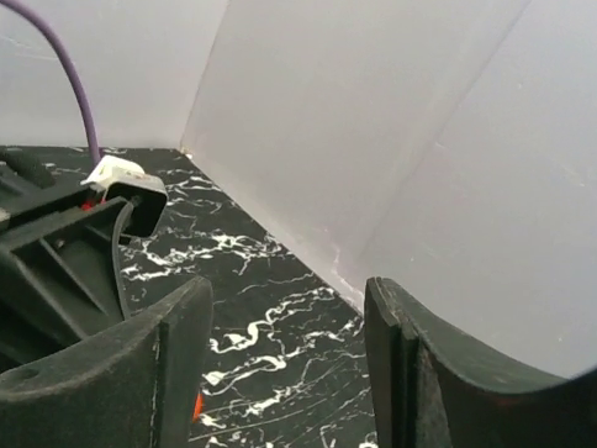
> Tell me the distance from the viewpoint to pixel 310,182.
0.721 m
> Tell me the distance from the viewpoint to pixel 80,125.
0.718 m
> Tell me the distance from the viewpoint to pixel 423,322.
0.100 m
> Tell me the distance from the viewpoint to pixel 284,268.
0.663 m
> Tell me the distance from the viewpoint to pixel 417,323.
0.099 m
